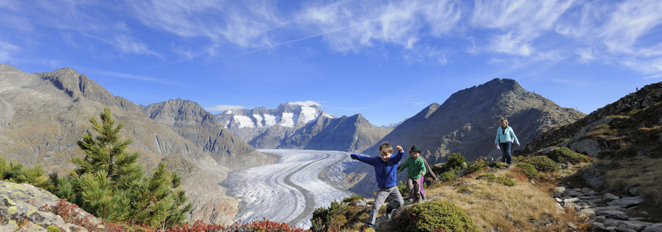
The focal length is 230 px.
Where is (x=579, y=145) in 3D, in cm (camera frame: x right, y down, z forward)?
(1932, 226, 1781)

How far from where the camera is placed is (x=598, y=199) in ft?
30.7

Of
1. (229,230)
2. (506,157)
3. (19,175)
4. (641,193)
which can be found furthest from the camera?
(506,157)

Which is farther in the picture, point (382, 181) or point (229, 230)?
point (382, 181)

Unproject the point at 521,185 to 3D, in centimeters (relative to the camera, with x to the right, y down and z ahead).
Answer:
(939, 341, 1130)

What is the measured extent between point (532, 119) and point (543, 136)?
57835mm

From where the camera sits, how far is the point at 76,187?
24.7 ft

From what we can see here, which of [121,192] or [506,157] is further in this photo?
[506,157]

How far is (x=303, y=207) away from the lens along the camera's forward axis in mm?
79562

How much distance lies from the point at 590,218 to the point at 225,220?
8373 centimetres

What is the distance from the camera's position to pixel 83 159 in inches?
390

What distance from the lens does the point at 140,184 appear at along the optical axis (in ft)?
29.0

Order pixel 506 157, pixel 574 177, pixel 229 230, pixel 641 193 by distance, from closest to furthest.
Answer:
1. pixel 229 230
2. pixel 641 193
3. pixel 574 177
4. pixel 506 157

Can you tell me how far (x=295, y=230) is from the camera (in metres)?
5.42

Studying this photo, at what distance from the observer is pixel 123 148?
33.6ft

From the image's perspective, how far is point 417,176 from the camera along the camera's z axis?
354 inches

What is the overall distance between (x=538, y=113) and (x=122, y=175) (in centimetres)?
10221

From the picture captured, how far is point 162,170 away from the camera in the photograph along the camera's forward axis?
9789mm

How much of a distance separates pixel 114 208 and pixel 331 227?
6.99m

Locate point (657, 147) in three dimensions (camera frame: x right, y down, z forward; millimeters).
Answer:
(18174, 1767, 12742)

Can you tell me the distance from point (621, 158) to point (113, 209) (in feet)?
83.0

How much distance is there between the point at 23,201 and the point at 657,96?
41009 mm

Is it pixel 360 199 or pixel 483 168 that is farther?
pixel 483 168
